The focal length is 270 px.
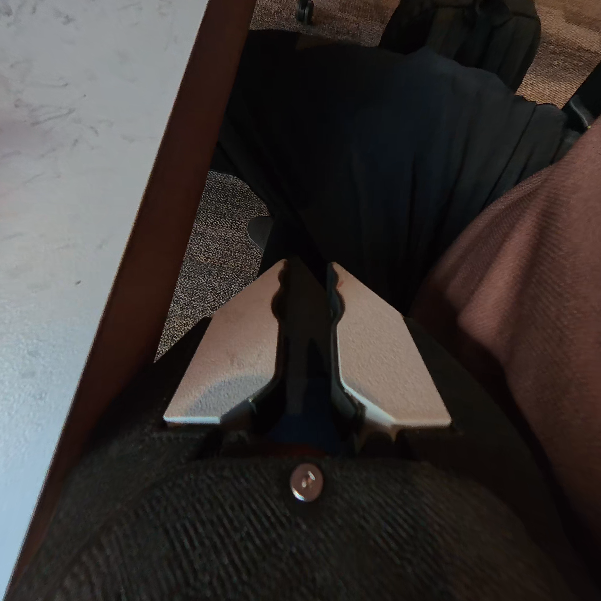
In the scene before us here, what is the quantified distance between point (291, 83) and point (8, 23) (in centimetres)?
15.9

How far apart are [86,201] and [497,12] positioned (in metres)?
0.679

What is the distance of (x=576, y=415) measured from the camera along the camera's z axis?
0.070m

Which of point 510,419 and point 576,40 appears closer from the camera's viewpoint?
point 510,419

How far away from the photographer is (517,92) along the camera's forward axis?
93.3 cm

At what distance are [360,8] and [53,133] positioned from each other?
1.360 metres

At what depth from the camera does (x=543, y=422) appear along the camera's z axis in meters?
0.075

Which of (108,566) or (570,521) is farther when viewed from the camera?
(570,521)

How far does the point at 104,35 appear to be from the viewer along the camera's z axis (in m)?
0.075

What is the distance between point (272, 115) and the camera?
0.197 metres

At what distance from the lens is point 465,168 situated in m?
0.181

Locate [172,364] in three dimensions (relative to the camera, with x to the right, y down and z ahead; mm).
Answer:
(-36, 18, 79)

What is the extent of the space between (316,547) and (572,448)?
71mm

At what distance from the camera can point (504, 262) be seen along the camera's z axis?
0.343ft

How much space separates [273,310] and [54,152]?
0.072m

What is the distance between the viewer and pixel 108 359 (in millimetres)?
67

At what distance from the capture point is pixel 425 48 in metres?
0.203

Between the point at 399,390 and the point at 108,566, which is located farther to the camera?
the point at 399,390

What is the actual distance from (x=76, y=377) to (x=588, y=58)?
1.788 metres

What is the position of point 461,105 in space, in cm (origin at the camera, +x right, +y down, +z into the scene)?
(11.4, -13.8, 18.4)

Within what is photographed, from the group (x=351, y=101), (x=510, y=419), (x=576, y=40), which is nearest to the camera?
(x=510, y=419)

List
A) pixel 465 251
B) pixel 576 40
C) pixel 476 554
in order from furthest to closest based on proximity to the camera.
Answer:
pixel 576 40 > pixel 465 251 > pixel 476 554

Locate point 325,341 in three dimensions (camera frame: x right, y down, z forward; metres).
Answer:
(0.019, 0.029, 0.195)
